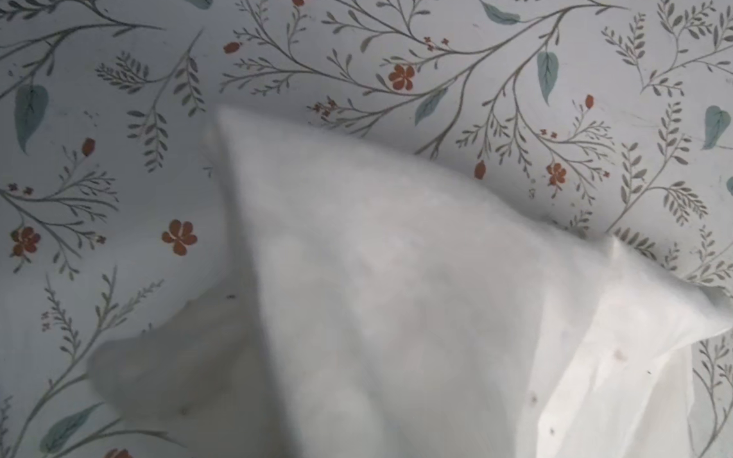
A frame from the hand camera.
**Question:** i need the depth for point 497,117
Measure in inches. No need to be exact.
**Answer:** Somewhere near 10 inches.

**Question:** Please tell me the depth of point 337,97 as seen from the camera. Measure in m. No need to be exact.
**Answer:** The camera is 0.26 metres from point 337,97.

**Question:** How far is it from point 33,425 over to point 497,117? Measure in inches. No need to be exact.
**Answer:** Close to 11 inches.

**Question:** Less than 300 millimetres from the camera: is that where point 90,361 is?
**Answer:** Yes.

